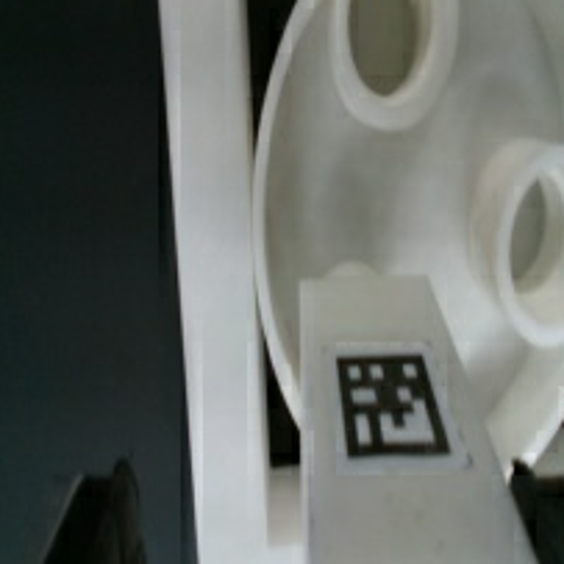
Along the viewing direction, how far away is the tagged leg @ <393, 409> (cm)?
9.2 cm

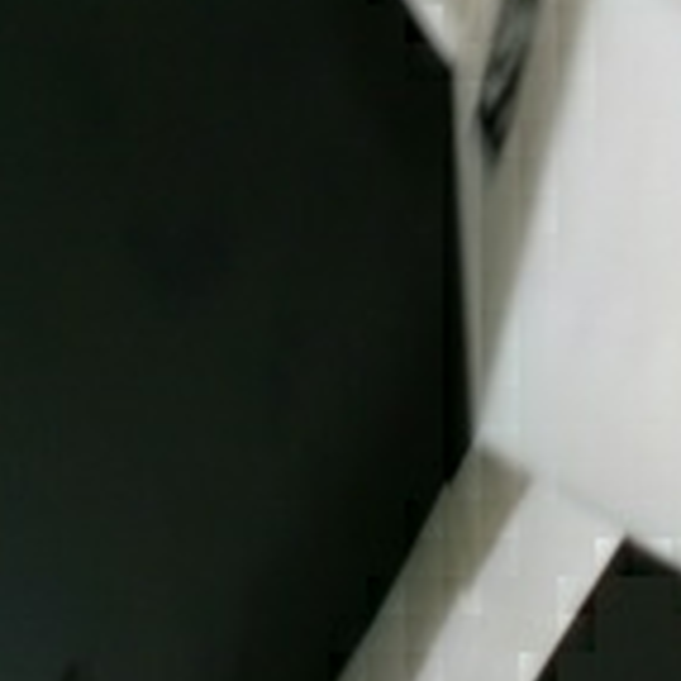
Along the viewing direction, how far away is the spot at pixel <426, 602> (cm)?
17.6 cm

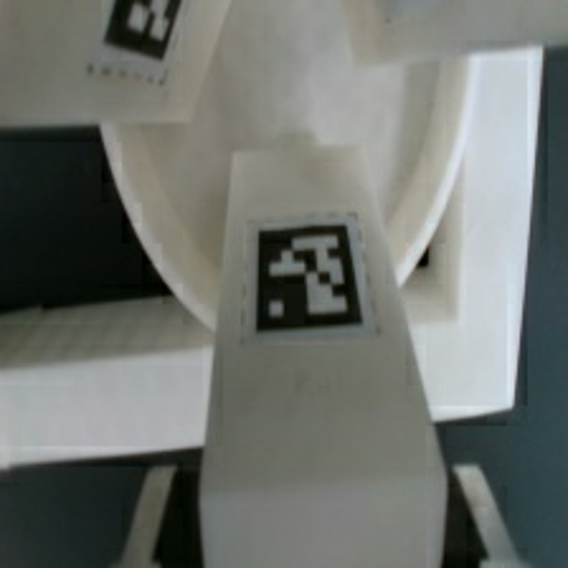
Along the viewing direction, how far away is the white bar @ <90, 381> (cm)?
13.3 cm

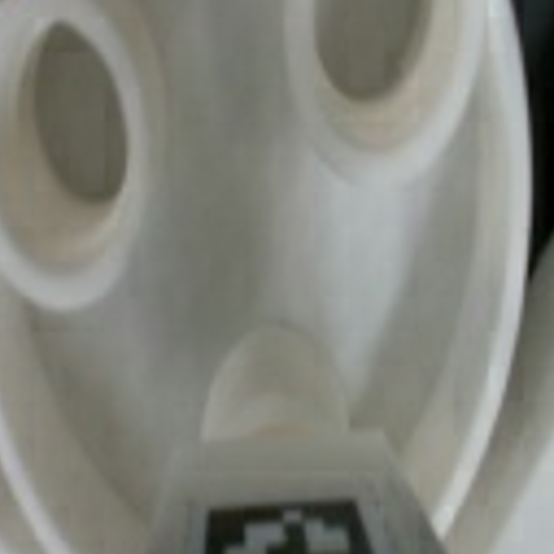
Along the viewing direction, how far away is the seat disc @ <237, 202> (cm)?
14.2 cm

